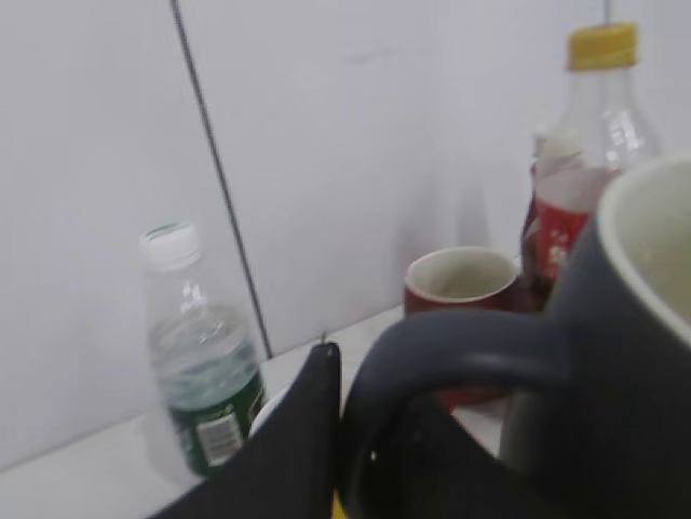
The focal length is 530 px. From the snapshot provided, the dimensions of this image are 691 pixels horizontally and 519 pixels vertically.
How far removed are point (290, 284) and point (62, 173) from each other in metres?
0.191

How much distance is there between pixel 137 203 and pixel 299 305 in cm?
16.1

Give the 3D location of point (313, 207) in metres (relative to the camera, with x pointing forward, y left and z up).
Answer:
(0.440, 0.027, 0.028)

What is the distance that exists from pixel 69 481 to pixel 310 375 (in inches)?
14.06

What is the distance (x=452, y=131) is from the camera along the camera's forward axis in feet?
1.552

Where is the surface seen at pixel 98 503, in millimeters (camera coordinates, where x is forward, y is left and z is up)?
(348, 160, -170)

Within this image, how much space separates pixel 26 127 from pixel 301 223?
20.2 centimetres

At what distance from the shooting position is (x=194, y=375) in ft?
0.973

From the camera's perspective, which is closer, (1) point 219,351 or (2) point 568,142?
(2) point 568,142

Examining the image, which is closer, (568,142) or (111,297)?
(568,142)

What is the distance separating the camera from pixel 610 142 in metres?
0.256

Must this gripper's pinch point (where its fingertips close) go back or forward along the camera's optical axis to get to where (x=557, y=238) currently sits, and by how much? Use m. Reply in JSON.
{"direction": "forward", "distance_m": 0.156}

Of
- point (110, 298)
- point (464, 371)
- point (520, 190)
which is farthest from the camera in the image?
point (520, 190)

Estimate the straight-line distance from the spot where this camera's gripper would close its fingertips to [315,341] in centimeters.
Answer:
36.8

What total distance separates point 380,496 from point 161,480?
0.319 m

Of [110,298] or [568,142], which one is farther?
[110,298]

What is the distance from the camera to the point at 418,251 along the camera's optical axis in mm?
500

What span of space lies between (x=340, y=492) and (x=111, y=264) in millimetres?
339

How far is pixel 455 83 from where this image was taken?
45.8cm

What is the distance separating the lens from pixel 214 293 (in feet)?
1.024

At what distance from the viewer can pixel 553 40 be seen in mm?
486

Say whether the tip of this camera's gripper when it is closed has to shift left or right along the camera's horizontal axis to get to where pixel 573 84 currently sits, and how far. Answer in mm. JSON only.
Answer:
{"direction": "right", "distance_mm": 107}

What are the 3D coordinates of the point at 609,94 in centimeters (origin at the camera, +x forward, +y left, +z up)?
(25.1, -12.4, 6.9)

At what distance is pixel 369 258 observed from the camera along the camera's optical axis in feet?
1.573

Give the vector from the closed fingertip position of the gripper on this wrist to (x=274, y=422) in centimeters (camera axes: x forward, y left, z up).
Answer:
(-3.5, 1.4, 0.7)

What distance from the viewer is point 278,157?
414 mm

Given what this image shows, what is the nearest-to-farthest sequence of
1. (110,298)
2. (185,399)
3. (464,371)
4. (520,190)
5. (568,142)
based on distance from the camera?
(464,371), (568,142), (185,399), (110,298), (520,190)
